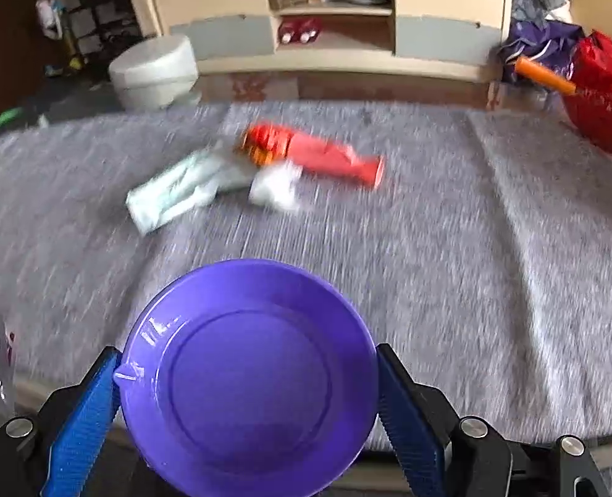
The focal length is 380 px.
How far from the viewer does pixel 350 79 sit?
143.8 centimetres

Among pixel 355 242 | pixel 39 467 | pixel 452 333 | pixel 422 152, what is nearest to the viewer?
pixel 39 467

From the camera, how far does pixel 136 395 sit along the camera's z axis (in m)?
0.097

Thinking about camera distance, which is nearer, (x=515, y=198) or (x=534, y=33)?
(x=515, y=198)

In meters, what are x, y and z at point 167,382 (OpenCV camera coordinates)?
(-0.042, 0.042, 0.109)

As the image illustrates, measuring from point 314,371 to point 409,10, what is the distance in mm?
1522

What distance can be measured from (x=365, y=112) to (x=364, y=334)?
0.387 metres

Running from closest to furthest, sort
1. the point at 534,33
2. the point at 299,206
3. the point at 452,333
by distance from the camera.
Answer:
the point at 452,333
the point at 299,206
the point at 534,33

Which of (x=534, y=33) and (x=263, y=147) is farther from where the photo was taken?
(x=534, y=33)

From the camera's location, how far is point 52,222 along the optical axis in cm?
34.4

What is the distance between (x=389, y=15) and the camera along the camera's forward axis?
52.29 inches

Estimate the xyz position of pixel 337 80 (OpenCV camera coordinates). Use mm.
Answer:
(145, -674, 1433)

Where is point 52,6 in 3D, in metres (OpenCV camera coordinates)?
(-1.353, -1.403, 1.462)

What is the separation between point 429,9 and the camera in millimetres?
1207

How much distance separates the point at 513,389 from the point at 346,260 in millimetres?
158

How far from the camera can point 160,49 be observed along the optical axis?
47.55 inches

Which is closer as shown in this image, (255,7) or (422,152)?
(422,152)

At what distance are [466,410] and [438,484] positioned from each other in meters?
0.168

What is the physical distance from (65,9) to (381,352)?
7.899ft

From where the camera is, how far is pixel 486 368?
0.225m

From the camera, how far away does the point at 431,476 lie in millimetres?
68

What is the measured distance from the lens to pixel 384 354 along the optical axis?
0.108m

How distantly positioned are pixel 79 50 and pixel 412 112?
2170 mm
